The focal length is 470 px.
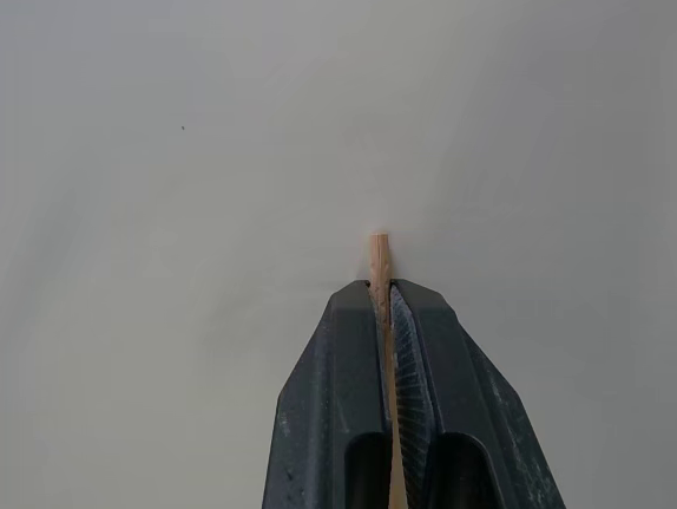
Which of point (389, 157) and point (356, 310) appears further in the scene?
point (389, 157)

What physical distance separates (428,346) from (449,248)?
5.1cm

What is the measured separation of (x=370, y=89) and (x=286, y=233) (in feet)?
0.142

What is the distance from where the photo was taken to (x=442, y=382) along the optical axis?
66 millimetres

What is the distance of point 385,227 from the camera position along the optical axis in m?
0.117

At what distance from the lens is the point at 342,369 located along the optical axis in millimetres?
66

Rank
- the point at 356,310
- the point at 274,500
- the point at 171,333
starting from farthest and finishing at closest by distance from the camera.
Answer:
1. the point at 171,333
2. the point at 356,310
3. the point at 274,500

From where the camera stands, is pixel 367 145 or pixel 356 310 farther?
pixel 367 145

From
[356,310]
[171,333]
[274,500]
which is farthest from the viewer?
[171,333]

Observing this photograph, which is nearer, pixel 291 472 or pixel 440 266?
pixel 291 472

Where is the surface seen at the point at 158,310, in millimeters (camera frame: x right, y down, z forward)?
(-44, 14, 114)

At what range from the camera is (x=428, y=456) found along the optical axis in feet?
0.203

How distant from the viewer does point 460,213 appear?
118 mm

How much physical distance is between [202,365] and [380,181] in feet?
0.207

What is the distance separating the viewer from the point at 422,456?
6.4 centimetres

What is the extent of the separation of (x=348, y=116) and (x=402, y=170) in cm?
2.0

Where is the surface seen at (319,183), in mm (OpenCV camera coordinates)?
(-5, -18, 117)

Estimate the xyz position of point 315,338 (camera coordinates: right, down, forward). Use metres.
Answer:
(-0.004, 0.013, 0.075)

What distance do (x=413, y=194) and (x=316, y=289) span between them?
0.112 ft

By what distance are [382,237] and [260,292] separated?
0.108ft

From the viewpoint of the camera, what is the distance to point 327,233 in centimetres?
11.6

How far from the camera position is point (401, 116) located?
12.0 cm

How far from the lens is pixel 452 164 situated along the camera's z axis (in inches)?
4.70
